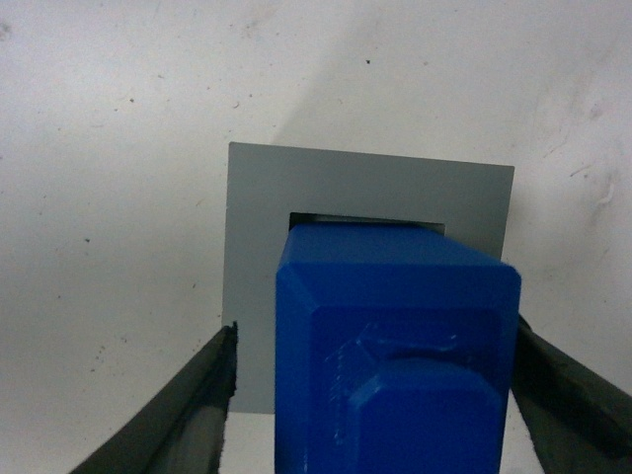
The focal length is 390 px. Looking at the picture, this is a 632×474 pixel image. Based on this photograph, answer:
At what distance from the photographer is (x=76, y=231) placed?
0.202 m

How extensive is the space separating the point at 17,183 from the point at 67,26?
0.081 m

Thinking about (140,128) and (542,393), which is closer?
(542,393)

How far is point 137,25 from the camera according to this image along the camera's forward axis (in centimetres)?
18.8

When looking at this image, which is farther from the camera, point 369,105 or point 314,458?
point 369,105

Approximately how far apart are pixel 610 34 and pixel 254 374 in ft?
0.768

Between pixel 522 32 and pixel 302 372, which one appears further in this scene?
pixel 522 32

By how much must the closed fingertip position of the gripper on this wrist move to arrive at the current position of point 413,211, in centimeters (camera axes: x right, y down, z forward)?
(2.3, -3.2, 2.5)

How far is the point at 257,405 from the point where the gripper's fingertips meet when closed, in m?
0.056

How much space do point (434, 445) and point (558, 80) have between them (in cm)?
20.4

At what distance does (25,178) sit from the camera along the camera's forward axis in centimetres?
19.7

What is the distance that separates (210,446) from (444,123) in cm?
17.8

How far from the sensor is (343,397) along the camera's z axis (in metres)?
0.071

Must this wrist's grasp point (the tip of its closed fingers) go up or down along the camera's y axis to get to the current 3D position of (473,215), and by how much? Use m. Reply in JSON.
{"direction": "up", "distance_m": 0.031}

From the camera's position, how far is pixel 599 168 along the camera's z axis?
8.12 inches

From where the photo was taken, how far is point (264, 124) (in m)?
0.196

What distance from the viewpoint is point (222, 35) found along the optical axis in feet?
0.622

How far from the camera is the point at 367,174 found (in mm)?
123

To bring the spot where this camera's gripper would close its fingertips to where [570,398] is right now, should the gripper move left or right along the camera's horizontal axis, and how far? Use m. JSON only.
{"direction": "right", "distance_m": 0.040}

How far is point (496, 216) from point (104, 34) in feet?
0.641

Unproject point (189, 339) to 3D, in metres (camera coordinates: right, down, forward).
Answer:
(-0.069, 0.053, 0.212)

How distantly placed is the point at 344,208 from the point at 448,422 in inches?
2.88

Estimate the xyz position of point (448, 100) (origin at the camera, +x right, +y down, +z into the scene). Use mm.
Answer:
(67, -71, 197)

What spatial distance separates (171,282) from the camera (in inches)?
8.18

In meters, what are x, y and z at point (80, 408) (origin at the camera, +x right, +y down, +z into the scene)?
(-0.131, 0.093, 0.216)
